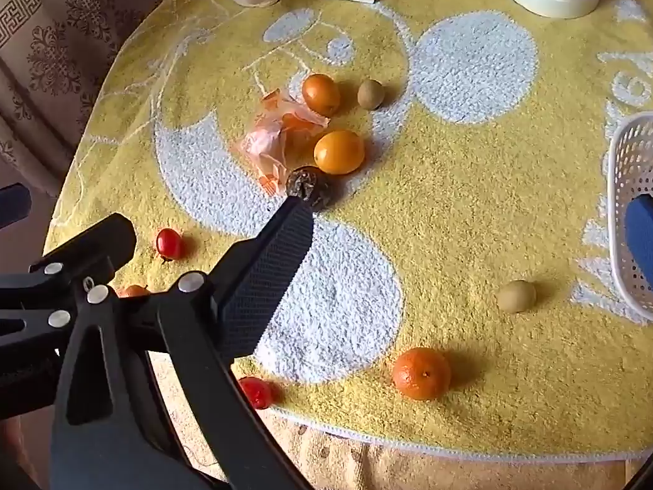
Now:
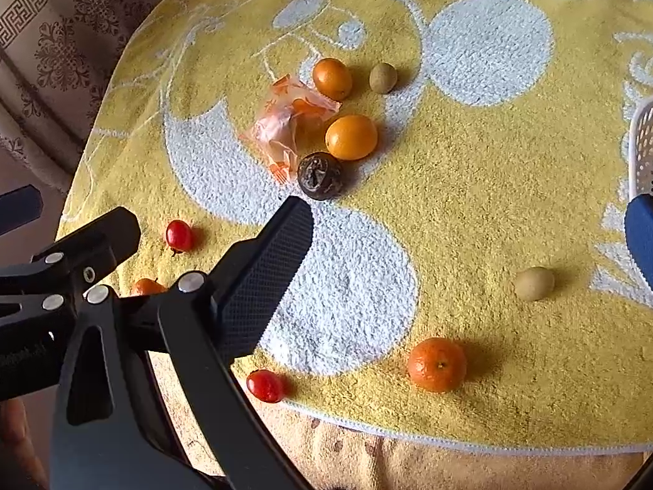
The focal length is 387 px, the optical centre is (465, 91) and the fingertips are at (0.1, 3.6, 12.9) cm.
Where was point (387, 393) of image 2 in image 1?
[373, 401]
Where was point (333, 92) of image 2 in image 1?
[321, 107]
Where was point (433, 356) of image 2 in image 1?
[418, 365]
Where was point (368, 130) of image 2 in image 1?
[356, 145]
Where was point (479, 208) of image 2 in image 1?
[463, 223]
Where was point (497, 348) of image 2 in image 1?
[480, 358]
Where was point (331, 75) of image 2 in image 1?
[320, 90]
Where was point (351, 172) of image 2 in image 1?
[339, 186]
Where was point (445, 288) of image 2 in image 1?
[429, 300]
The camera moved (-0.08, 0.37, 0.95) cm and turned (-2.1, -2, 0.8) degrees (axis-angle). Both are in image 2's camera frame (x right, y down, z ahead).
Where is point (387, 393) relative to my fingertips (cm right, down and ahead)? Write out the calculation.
In image 1: (373, 401)
Lens distortion: too large to triangulate
Depth ≈ 20.8 cm
Right of the camera ≈ -5.5 cm
Down from the camera ≈ 21.4 cm
From the fingertips = (right, down, depth) − fingertips = (-5.5, 21.4, 20.8) − (0.1, 3.6, 12.9) = (-5.6, 17.8, 7.9) cm
Between the fingers? no
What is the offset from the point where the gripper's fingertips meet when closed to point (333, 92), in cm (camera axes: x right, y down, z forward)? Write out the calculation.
In image 1: (321, 107)
Lens distortion: small
Without the rotation = (321, 107) rotated by (2.1, 2, -0.8) degrees = (336, 95)
Disparity in x = 336 − 333 = 3 px, too small to triangulate
Depth ≈ 34.8 cm
Right of the camera ≈ -12.4 cm
Down from the camera ≈ 0.1 cm
From the fingertips = (right, down, depth) − fingertips = (-12.4, 0.1, 34.8) − (0.1, 3.6, 12.9) = (-12.5, -3.5, 21.9) cm
Between the fingers? no
